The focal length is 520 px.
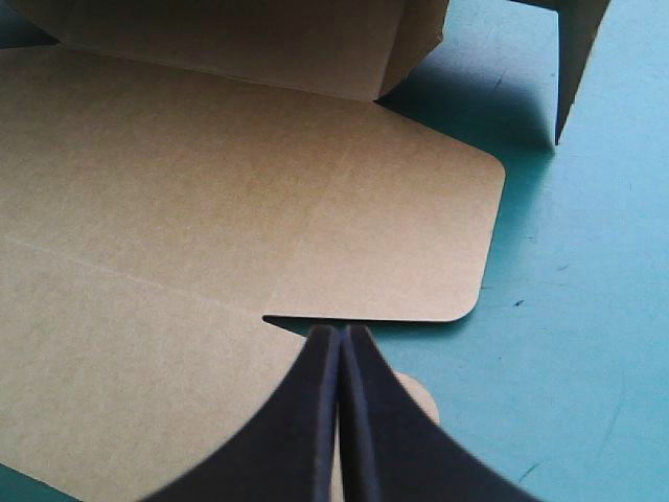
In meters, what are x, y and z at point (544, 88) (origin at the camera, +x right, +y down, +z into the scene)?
(0.140, -0.092, 0.345)

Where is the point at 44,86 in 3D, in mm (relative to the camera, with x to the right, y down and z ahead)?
(-208, -101, 375)

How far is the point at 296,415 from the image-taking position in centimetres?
8.1

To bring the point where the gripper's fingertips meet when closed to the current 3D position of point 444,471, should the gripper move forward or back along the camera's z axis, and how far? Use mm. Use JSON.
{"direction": "back", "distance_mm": 56}

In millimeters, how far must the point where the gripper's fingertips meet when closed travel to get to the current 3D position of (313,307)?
145

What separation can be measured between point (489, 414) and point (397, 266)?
8.4 centimetres

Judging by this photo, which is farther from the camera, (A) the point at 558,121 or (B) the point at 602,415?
(A) the point at 558,121

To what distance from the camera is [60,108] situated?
0.360 meters

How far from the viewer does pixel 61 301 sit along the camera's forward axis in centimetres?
27.3

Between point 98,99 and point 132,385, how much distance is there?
0.214 m

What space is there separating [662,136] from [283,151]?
22.9cm

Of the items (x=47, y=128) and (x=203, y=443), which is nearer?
(x=203, y=443)

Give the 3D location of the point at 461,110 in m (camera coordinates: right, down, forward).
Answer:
(0.084, -0.076, 0.339)

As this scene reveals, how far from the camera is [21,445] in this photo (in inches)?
9.06

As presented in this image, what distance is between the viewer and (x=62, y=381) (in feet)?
0.810

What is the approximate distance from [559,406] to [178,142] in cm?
26.3

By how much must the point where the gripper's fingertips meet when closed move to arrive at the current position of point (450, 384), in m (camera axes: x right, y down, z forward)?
(0.053, 0.041, 0.118)

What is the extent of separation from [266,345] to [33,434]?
10.9 centimetres

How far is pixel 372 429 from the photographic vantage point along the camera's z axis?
77mm

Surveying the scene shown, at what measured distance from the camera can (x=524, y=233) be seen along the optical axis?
0.926 ft

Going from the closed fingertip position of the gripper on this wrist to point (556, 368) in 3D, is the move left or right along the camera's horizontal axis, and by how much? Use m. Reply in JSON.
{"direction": "right", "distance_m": 0.102}

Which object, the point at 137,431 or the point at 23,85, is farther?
the point at 23,85

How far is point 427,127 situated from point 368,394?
26.5cm

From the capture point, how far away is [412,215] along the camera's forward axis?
293 mm

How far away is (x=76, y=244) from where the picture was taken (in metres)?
0.294
